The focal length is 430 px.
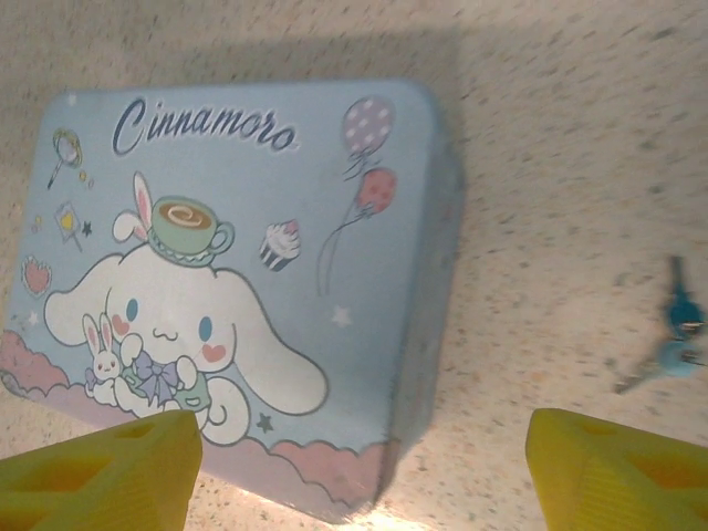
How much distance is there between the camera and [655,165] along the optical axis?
16.3 cm

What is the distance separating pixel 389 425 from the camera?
117 mm

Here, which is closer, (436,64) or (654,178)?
(654,178)

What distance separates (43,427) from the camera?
0.277 metres

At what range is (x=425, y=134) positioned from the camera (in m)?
0.118

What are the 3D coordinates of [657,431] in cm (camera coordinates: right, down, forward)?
(11.0, 5.9, 15.6)

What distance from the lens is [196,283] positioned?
0.145m

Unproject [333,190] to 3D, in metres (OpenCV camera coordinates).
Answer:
(-0.006, -0.023, 0.127)

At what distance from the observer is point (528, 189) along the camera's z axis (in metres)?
0.179

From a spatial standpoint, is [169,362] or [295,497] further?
[169,362]

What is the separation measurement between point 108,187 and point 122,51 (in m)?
0.169

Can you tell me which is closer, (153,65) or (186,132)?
(186,132)

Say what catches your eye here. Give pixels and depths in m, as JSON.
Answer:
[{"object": "key", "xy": [673, 356], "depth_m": 0.156}]

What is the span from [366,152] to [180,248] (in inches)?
2.87

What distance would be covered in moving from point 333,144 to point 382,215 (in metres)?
0.027

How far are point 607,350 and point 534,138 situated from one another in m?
0.089

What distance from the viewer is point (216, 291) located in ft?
0.465

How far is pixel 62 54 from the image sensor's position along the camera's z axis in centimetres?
30.2
